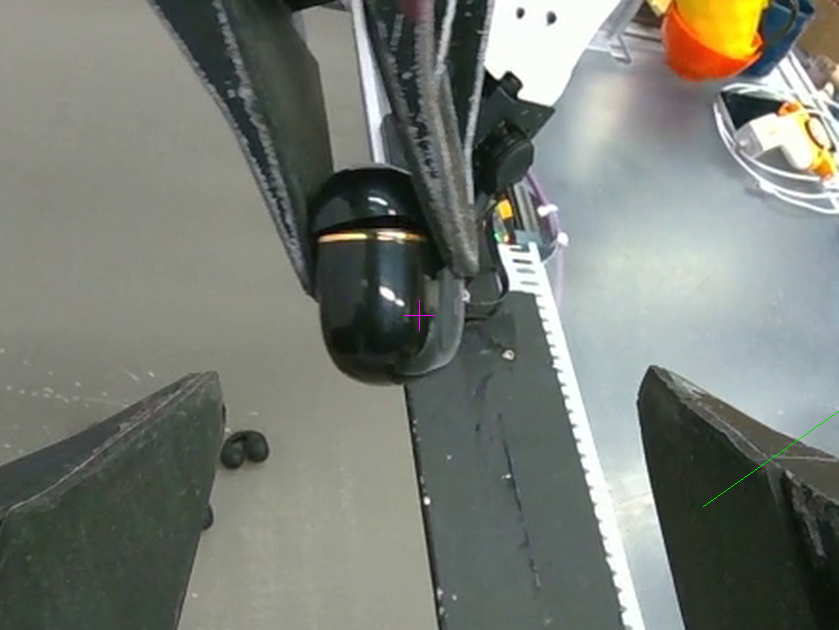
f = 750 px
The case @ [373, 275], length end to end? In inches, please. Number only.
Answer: 1.7
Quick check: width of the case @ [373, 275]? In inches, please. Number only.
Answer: 1.0
